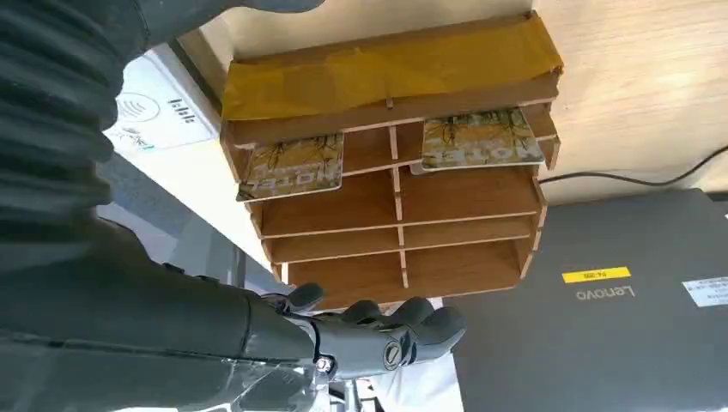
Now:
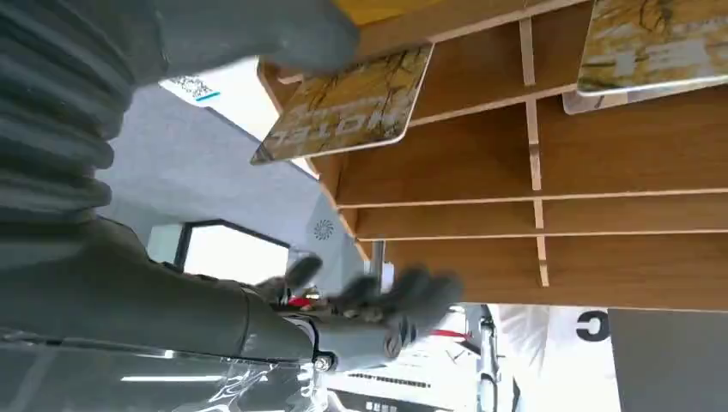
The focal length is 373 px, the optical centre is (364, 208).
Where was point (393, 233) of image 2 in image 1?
[303, 256]
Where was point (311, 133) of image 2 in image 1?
[278, 182]
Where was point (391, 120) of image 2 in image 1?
[331, 176]
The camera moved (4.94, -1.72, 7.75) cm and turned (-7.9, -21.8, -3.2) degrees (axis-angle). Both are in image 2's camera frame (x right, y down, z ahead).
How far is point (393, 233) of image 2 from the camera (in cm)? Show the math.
In image 1: (303, 256)
Lens distortion: small
Without the rotation = (303, 256) rotated by (7.9, 21.8, 3.2) degrees = (446, 204)
Shift in x = 446 - 393 = 53 px
Pixels from centre = 446 - 364 = 82 px
Depth = (focal length * move right - pixels from centre * move ahead) / shift = (373 * 4.94 - 82 * 7.75) / 53 = (1842.62 - 635.5) / 53 = 1207.12 / 53 = 22.8 cm
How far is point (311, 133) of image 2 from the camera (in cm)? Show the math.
In image 1: (278, 182)
Lens distortion: small
Without the rotation = (278, 182) rotated by (7.9, 21.8, 3.2) degrees = (425, 129)
Shift in x = 425 - 311 = 114 px
Pixels from centre = 425 - 364 = 61 px
Depth = (focal length * move right - pixels from centre * move ahead) / shift = (373 * 4.94 - 61 * 7.75) / 114 = (1842.62 - 472.75) / 114 = 1369.87 / 114 = 12.0 cm
